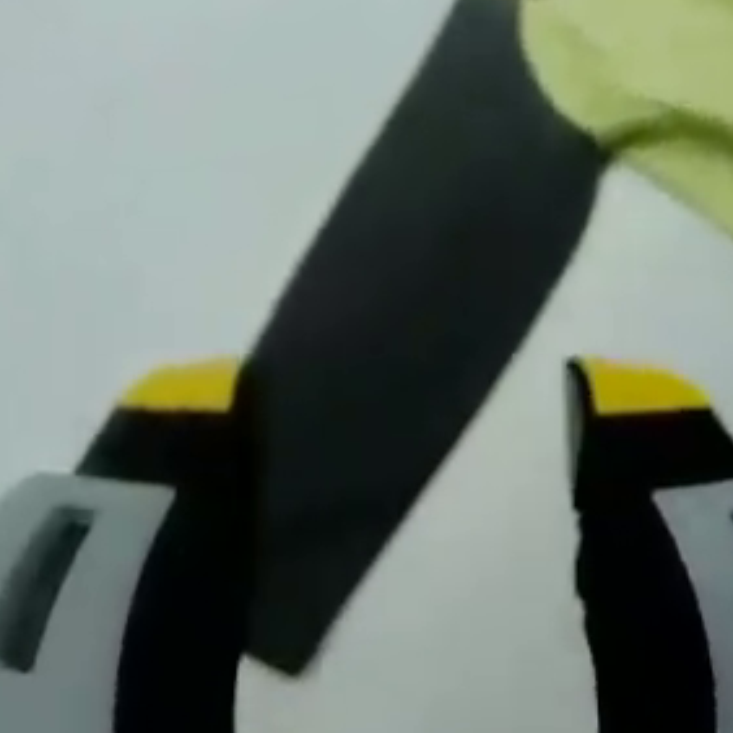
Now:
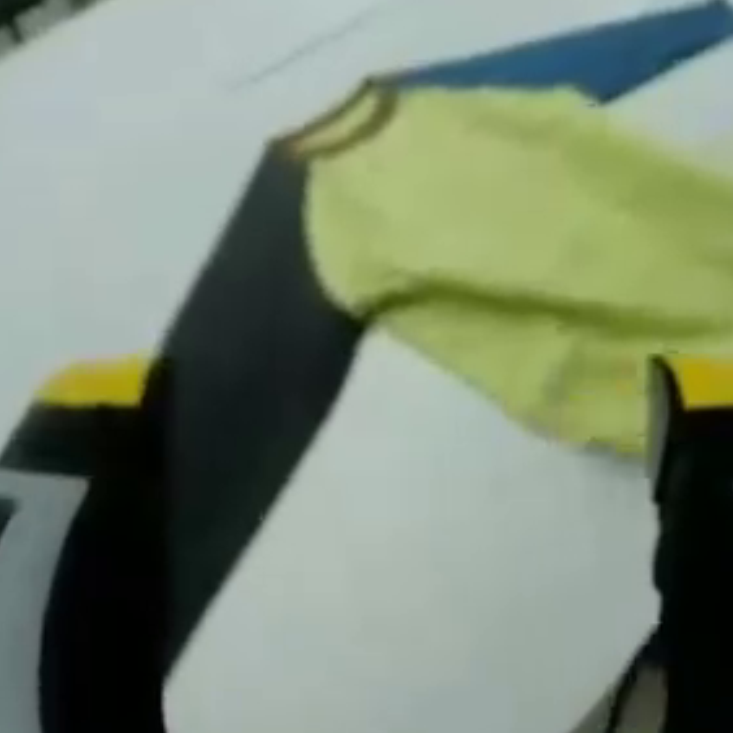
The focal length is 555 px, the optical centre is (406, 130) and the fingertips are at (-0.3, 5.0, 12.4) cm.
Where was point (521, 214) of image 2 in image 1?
out of view
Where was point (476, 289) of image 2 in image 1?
[726, 132]
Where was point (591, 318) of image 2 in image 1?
out of view
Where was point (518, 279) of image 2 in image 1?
out of view
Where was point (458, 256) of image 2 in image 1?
[700, 97]
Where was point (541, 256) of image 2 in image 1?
out of view
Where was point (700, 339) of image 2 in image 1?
out of view
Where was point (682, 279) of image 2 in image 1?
out of view
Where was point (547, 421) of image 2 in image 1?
out of view
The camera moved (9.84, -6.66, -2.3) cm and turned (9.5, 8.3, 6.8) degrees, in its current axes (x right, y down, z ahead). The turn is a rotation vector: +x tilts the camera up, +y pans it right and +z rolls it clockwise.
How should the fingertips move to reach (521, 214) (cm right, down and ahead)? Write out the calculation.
Match in image 1: out of view, so can't triangulate
Estimated depth ~ 37.9 cm
Right of the camera ~ 8.0 cm
Down from the camera ~ 5.9 cm
Offset = (right, down, depth) - fingertips = (8.0, 5.9, 37.9) - (-0.3, 5.0, 12.4) = (8.3, 0.9, 25.5) cm
Would closing now pinch that exact spot? no
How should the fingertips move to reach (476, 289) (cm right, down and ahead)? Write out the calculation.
Match in image 1: (726, 132)
Lens distortion: too large to triangulate
Estimated depth ~ 32.1 cm
Right of the camera ~ 4.2 cm
Down from the camera ~ 9.5 cm
Offset = (right, down, depth) - fingertips = (4.2, 9.5, 32.1) - (-0.3, 5.0, 12.4) = (4.5, 4.5, 19.7) cm
Would closing now pinch that exact spot? no
